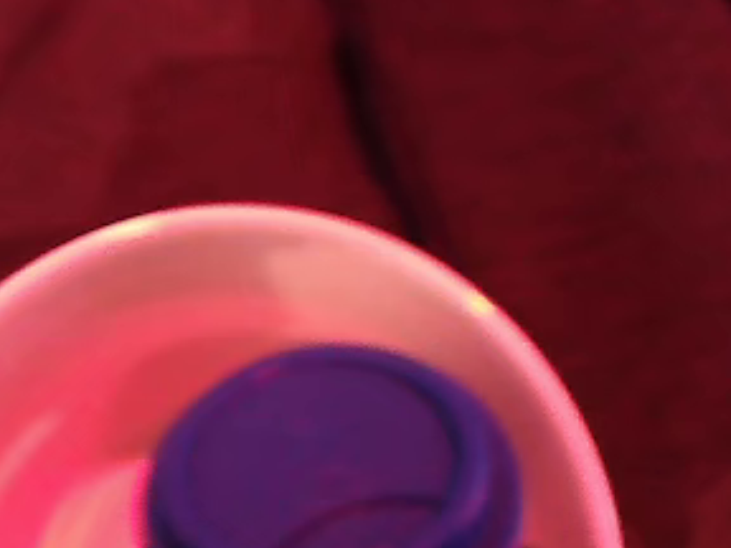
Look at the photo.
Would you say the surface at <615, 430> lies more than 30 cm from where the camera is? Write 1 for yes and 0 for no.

0

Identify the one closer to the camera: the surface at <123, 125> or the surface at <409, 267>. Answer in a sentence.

The surface at <123, 125> and the surface at <409, 267> differ in depth, and the closer of them is the surface at <409, 267>.

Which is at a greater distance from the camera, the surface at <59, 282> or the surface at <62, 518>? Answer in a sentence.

For the surface at <59, 282> versus the surface at <62, 518>, the deeper object is the surface at <62, 518>.

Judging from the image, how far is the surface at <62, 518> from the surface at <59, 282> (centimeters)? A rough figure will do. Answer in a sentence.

The surface at <59, 282> lies at a distance from the surface at <62, 518> of about 4 cm.

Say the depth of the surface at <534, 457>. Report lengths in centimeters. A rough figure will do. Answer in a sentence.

In this image, the depth of the surface at <534, 457> is roughly 13 cm.

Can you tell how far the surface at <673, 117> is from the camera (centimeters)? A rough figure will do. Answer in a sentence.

Along the camera's viewing axis, the surface at <673, 117> is 23 cm out.

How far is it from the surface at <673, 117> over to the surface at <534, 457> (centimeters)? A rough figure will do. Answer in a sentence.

The real-world distance between the surface at <673, 117> and the surface at <534, 457> is approximately 11 cm.

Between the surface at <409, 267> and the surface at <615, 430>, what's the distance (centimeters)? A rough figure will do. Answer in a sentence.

The distance separating the surface at <409, 267> and the surface at <615, 430> is roughly 8 cm.

